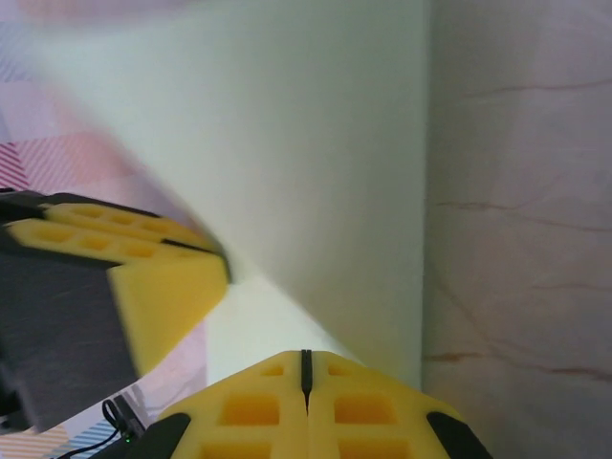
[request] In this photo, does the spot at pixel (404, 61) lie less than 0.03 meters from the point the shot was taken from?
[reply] no
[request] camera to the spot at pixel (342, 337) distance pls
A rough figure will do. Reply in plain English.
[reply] The depth is 0.10 meters.
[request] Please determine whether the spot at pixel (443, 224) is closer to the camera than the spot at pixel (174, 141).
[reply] yes
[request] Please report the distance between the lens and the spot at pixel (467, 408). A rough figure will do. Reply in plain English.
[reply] The spot at pixel (467, 408) sits about 0.07 meters away.
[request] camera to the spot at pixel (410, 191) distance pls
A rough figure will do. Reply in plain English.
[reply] It's 0.07 meters away.
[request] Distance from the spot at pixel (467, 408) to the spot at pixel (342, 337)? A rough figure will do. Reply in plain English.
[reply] 0.03 meters
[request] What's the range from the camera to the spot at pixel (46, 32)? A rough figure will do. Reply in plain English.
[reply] 0.23 meters, roughly.
